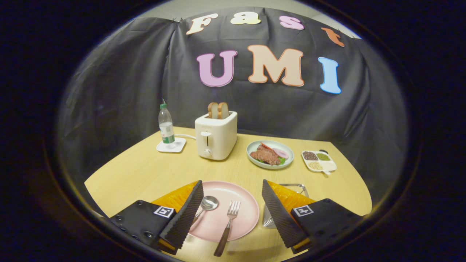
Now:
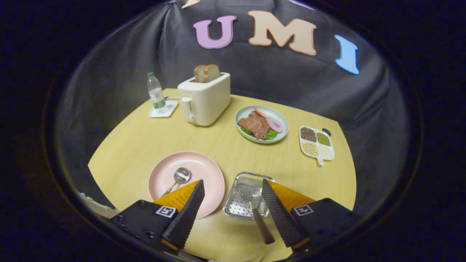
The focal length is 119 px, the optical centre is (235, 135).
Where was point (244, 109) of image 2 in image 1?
[252, 144]
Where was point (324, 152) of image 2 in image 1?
[327, 166]
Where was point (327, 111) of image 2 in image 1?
[320, 134]
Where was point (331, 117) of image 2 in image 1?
[324, 139]
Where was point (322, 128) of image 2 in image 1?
[320, 150]
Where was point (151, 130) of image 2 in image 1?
[162, 163]
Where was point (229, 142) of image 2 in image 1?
[246, 172]
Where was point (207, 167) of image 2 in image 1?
[233, 194]
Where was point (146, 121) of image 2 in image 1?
[154, 155]
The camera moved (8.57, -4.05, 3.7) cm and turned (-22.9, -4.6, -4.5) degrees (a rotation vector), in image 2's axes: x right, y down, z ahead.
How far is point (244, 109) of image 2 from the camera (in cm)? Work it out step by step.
Match in image 1: (252, 144)
Lens distortion: too large to triangulate
Depth ~ 46.6 cm
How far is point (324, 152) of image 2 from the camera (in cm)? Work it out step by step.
Match in image 1: (327, 166)
Lens distortion: too large to triangulate
Depth ~ 32.5 cm
